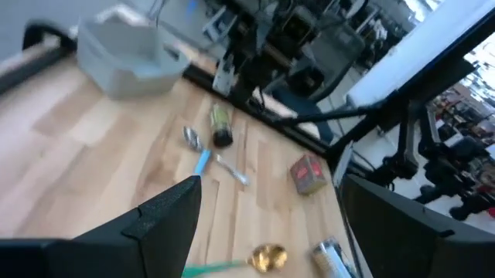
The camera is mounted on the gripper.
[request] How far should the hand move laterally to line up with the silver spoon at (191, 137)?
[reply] Maybe 0.131 m left.
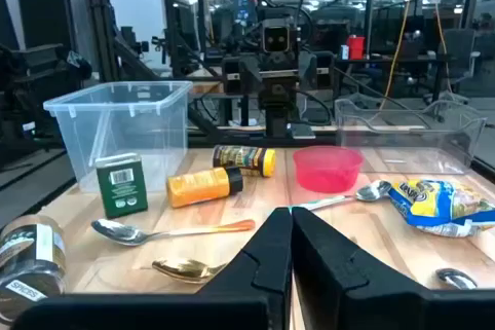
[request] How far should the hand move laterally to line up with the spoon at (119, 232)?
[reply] Maybe 0.190 m left.
